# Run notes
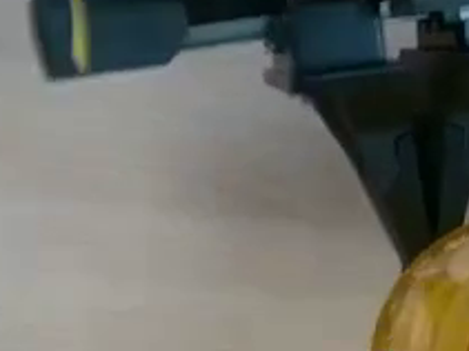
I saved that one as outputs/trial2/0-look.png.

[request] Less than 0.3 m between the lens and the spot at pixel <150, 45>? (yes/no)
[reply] yes
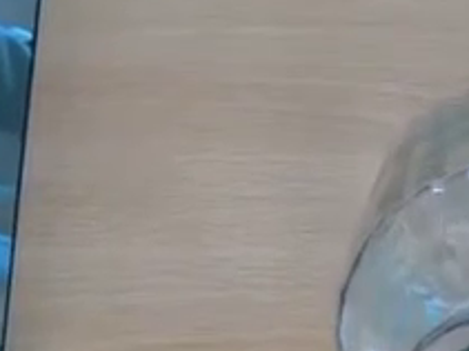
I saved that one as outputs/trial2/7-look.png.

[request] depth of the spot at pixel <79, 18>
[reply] 0.263 m
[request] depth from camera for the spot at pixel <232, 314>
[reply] 0.219 m
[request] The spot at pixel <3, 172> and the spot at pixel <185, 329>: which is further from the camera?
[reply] the spot at pixel <3, 172>
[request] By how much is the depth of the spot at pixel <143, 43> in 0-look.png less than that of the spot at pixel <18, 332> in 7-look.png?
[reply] 0.085 m
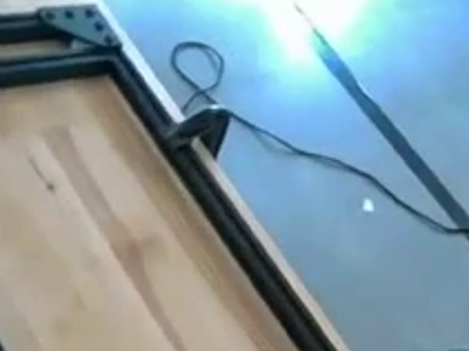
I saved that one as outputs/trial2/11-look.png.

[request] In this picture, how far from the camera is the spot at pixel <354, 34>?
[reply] 2.565 m
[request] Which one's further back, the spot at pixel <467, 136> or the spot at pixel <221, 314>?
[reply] the spot at pixel <467, 136>
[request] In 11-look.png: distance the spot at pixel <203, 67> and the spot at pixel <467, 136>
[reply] 0.910 m
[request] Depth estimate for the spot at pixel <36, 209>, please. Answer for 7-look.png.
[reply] 0.260 m
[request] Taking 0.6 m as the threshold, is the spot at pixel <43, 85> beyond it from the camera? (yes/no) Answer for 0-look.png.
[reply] no
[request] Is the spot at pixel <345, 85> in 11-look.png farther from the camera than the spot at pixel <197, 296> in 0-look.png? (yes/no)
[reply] yes
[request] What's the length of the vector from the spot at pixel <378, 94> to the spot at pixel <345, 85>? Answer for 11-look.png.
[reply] 0.122 m
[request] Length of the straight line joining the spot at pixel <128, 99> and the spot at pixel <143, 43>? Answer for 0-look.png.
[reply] 0.119 m
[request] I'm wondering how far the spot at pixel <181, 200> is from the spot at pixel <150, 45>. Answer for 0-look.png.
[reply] 0.106 m
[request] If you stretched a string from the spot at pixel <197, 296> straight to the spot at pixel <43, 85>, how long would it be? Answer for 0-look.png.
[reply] 0.104 m
